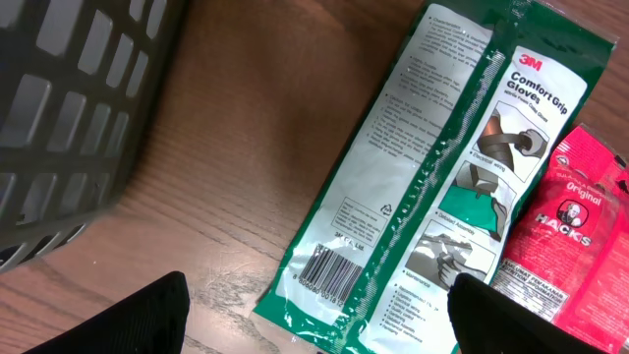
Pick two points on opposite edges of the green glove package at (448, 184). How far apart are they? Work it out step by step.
Real span ≈ 12.9 cm
Edge pixels: (354, 133), (513, 219)
Span in the image = √((513 − 354)² + (219 − 133)²) = 181 px
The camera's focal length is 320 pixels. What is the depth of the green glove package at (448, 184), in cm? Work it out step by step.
Depth = focal length × real span / span in the image = 320 × 12.9 / 181 = 22.8 cm
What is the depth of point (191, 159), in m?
0.236
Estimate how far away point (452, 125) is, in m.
0.224
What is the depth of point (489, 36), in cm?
23.0
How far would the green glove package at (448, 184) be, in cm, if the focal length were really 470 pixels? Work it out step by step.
Depth = focal length × real span / span in the image = 470 × 12.9 / 181 = 33.5 cm
